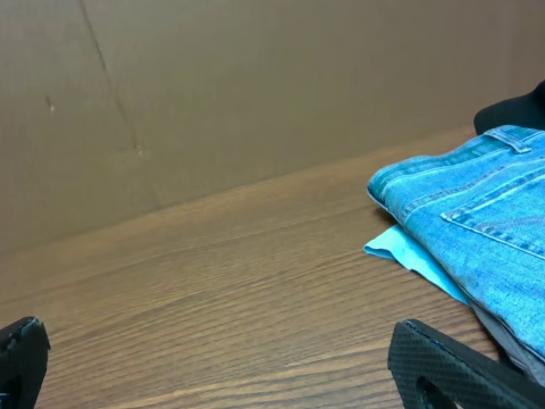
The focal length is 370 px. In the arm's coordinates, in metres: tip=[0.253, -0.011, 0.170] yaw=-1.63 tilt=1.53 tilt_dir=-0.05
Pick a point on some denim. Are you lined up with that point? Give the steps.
Denim: pixel (485, 200)
Going straight down, the gripper lands: below the picture
Offset right in the picture ~ 0.210 m
Offset up in the picture ~ 0.225 m
Picture right, in the arm's axes = (cos(yaw), sin(yaw)) = (cos(-1.63), sin(-1.63)) = (-0.059, -0.998)
Picture up, in the arm's axes = (-sin(yaw), cos(yaw)) = (0.998, -0.059)
Move = offset right * picture right + offset up * picture up = 0.210 * (-0.059, -0.998) + 0.225 * (0.998, -0.059) = (0.212, -0.223) m
Target = tip + move = (0.253, -0.011) + (0.212, -0.223) = (0.465, -0.234) m
Length of the move = sqrt(0.212**2 + (-0.223)**2) = 0.308 m
Lined up (within 0.02 m)? 0.308 >= 0.02, so no
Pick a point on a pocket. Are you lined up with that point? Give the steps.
Pocket: pixel (528, 215)
Going straight down, the gripper lands: below the picture
Offset right in the picture ~ 0.223 m
Offset up in the picture ~ 0.191 m
Picture right, in the arm's axes = (cos(yaw), sin(yaw)) = (cos(-1.63), sin(-1.63)) = (-0.059, -0.998)
Picture up, in the arm's axes = (-sin(yaw), cos(yaw)) = (0.998, -0.059)
Move = offset right * picture right + offset up * picture up = 0.223 * (-0.059, -0.998) + 0.191 * (0.998, -0.059) = (0.177, -0.234) m
Target = tip + move = (0.253, -0.011) + (0.177, -0.234) = (0.430, -0.245) m
Length of the move = sqrt(0.177**2 + (-0.234)**2) = 0.293 m
Lined up (within 0.02 m)? 0.293 >= 0.02, so no
